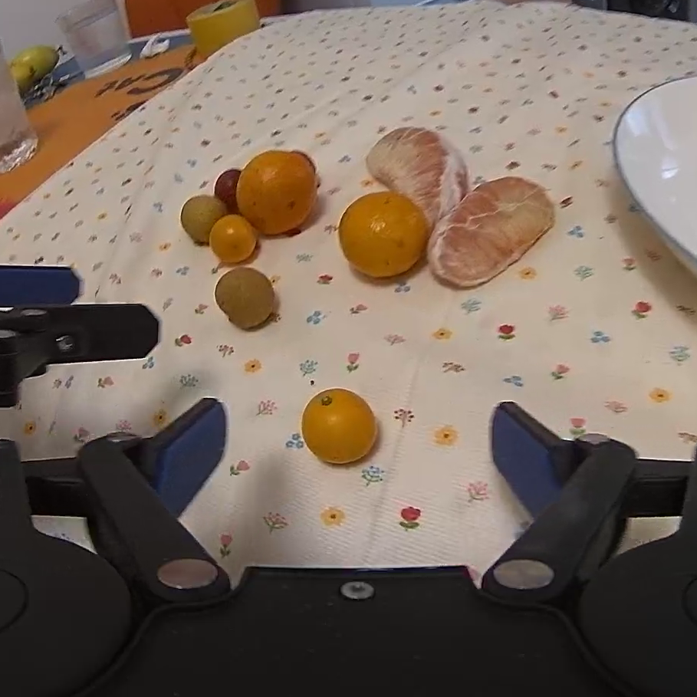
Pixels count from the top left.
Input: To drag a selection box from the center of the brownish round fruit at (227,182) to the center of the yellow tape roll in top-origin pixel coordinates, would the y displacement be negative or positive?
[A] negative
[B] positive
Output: A
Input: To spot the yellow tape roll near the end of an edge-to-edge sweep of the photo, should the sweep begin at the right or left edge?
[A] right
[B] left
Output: A
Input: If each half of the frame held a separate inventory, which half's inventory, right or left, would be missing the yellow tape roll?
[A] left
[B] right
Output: B
